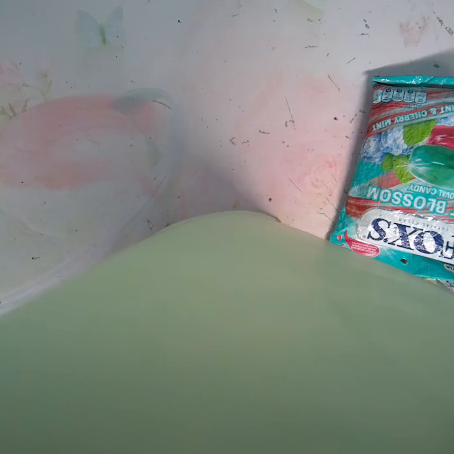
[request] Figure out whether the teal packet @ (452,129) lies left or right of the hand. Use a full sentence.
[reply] From the hand's current position, the teal packet @ (452,129) is to the right.
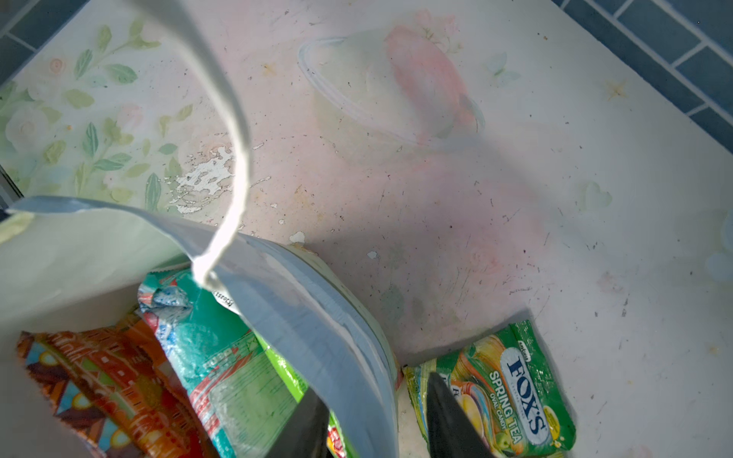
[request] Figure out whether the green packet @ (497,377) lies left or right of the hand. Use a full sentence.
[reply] From the hand's current position, the green packet @ (497,377) is to the right.
